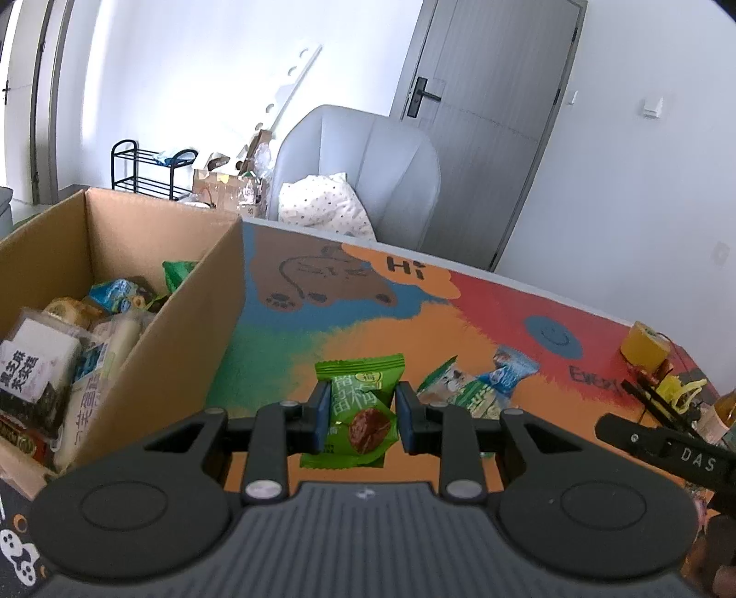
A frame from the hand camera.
Measured point to point, the open cardboard box located at <152, 364> and the green snack packet located at <357, 414> are 8.7 centimetres apart.
Of the green snack packet located at <357, 414> and point <474, 338>, the more remote from the camera is point <474, 338>.
Of point <575, 480> and the open cardboard box located at <152, 364>, the one sitting further away is the open cardboard box located at <152, 364>.
